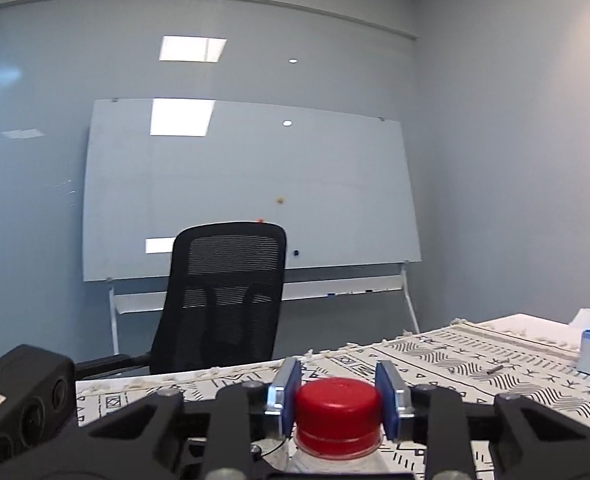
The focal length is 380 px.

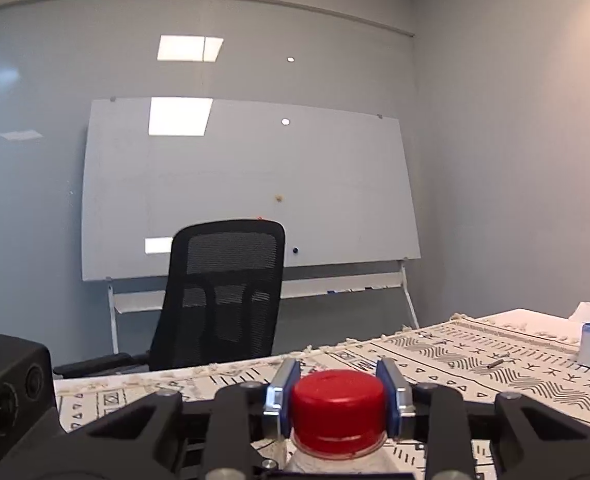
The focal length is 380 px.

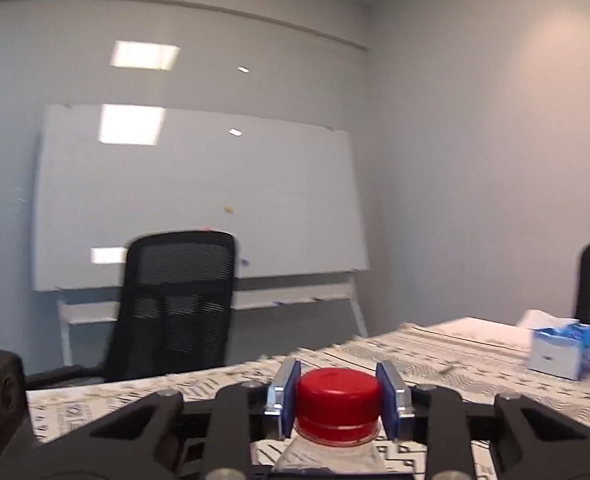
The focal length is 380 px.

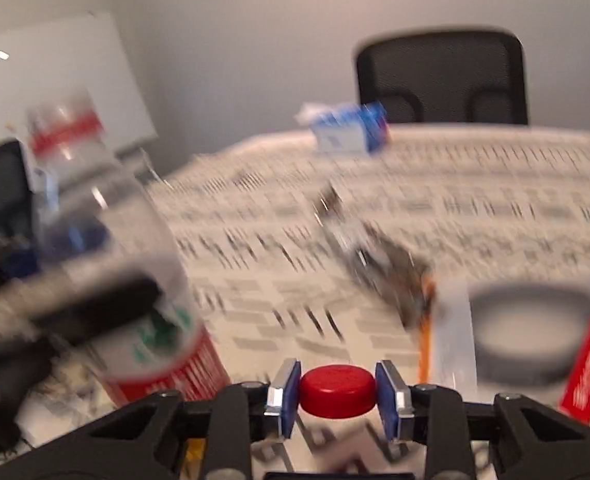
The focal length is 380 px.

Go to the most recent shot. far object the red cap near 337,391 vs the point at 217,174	The point at 217,174
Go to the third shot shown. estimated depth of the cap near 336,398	0.10 m
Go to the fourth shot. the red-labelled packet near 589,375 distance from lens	0.13 m
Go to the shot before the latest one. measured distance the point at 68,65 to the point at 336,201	1.65 m
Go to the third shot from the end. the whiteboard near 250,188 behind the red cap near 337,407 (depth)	1.69 m
